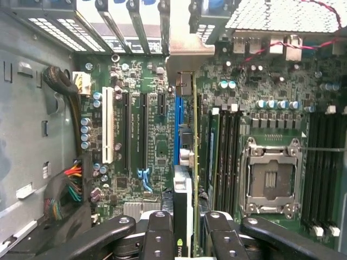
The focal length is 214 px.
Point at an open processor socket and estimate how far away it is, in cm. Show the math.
Pixel: (269, 175)
Edge pixels: (268, 213), (272, 146)
Size in pixels = sqrt((272 - 268)^2 + (213 - 146)^2) = 67 px
Physical size: about 8.4 cm
Distance from the camera = focal length * physical size / size in pixels = 214 * 8.4 / 67 = 26.8 cm
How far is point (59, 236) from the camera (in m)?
0.171
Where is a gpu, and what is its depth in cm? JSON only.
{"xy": [185, 211], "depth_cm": 12.6}
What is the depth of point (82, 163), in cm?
23.3
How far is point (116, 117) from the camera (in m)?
0.251
